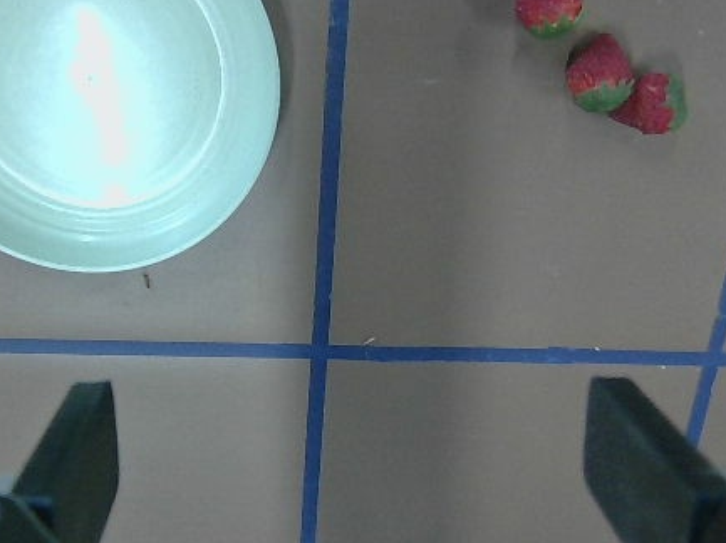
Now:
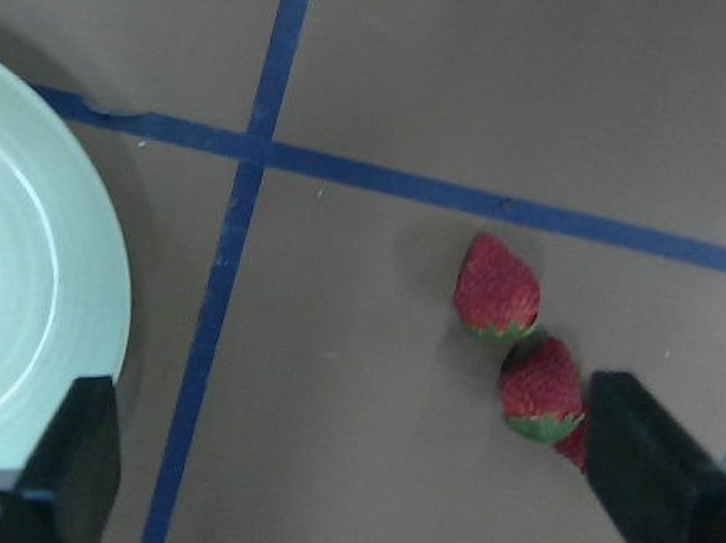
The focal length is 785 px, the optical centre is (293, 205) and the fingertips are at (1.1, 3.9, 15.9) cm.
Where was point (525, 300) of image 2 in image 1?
out of view
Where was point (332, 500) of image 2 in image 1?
[454, 197]
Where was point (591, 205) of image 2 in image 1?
out of view
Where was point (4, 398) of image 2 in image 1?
[200, 155]
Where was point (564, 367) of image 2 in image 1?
[613, 48]
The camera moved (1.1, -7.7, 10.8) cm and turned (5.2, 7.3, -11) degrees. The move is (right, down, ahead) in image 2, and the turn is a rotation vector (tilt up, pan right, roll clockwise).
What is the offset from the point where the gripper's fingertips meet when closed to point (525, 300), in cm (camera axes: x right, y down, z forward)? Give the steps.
Same point in image 1: out of view, so can't triangulate
Estimated depth ≈ 28.5 cm
Right of the camera = (x - centre x) · depth / focal length = (525 - 293) · 28.5 / 785 = 8.4 cm
Down from the camera = (y - centre y) · depth / focal length = (300 - 205) · 28.5 / 785 = 3.4 cm
From the fingertips = (right, down, depth) - fingertips = (8.4, 3.4, 28.5) - (1.1, 3.9, 15.9) = (7.3, -0.5, 12.6) cm
If I closed now, would that point be between the fingertips? no
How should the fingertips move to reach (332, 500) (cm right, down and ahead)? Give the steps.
Same point in image 1: (454, 197)
Lens distortion: small
With the camera's turn undone = (454, 197) rotated by (-5.2, -7.3, 11) degrees = (345, 289)
Parallax in y = 289 - 500 = -211 px
Pixels from centre = 289 - 205 = 84 px
Depth = (focal length · move down - pixels from centre · move ahead) / parallax = (785 · (-7.7) - 84 · 10.8) / (-211) = (-6044.5 - 907.2) / (-211) = -6951.7 / (-211) = 32.9 cm
Right of the camera = (x - centre x) · depth / focal length = (332 - 293) · 32.9 / 785 = 1.6 cm
Down from the camera = (y - centre y) · depth / focal length = (500 - 205) · 32.9 / 785 = 12.4 cm
From the fingertips = (right, down, depth) - fingertips = (1.6, 12.4, 32.9) - (1.1, 3.9, 15.9) = (0.5, 8.5, 17.0) cm
If I closed now, would that point be between the fingertips? no
